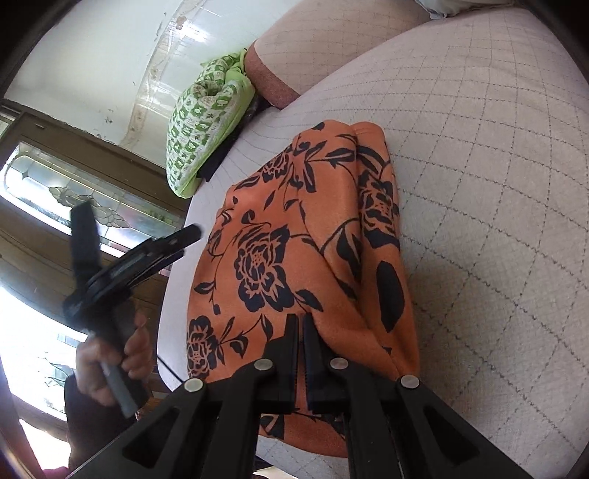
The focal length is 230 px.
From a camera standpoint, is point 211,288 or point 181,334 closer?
point 211,288

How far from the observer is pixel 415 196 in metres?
0.153

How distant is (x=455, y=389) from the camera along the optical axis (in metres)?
0.084

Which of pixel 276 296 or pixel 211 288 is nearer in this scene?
pixel 276 296

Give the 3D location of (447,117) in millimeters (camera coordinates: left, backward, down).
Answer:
(-140, -146, -132)

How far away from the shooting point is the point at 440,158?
0.473ft

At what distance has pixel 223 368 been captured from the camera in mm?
166

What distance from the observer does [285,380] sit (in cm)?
7.6

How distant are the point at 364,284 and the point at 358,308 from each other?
13mm

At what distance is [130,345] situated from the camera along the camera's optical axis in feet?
0.556

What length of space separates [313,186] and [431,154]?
11.1 centimetres

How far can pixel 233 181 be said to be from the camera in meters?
0.518

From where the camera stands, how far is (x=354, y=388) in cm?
6.5

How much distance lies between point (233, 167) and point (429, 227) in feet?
1.828

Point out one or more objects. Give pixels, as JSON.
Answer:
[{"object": "stained-glass window", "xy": [73, 184]}]

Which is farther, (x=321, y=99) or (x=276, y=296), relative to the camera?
(x=321, y=99)

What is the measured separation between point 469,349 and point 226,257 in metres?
0.219

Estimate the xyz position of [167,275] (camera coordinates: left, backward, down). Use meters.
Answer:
(0.686, -1.039, 0.087)
